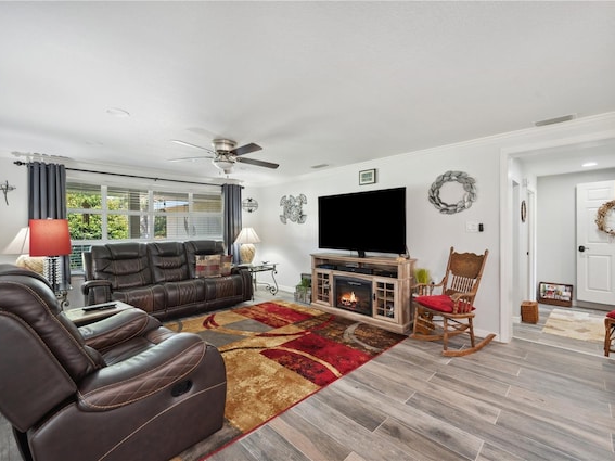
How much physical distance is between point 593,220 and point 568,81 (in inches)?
148

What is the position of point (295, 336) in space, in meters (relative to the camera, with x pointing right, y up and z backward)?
(-0.14, -1.24, -3.31)

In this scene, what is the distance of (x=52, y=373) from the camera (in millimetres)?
1138

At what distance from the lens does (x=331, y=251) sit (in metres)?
4.98

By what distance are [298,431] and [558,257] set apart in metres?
5.52

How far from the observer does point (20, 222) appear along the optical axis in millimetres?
3842

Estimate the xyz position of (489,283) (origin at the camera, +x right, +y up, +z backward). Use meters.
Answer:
(2.12, -0.62, -3.35)

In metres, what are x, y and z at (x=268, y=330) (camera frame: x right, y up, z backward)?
(-0.49, -1.24, -3.51)

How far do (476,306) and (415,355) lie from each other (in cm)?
115

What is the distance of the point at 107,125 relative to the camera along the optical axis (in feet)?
9.21

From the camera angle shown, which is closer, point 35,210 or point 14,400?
point 14,400

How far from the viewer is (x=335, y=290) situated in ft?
14.1

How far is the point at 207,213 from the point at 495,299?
17.0 ft

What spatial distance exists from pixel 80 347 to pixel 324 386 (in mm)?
1718

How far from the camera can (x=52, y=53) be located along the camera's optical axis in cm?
165

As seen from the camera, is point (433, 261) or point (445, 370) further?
point (433, 261)

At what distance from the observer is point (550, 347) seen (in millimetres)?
3106

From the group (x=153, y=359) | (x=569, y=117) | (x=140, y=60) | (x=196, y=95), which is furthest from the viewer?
(x=569, y=117)

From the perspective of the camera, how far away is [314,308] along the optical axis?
4.49 m

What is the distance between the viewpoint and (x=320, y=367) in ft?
8.56

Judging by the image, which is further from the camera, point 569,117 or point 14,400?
point 569,117

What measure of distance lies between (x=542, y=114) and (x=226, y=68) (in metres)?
2.79

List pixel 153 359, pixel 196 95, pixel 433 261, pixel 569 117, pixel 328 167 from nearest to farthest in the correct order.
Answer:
pixel 153 359
pixel 196 95
pixel 569 117
pixel 433 261
pixel 328 167
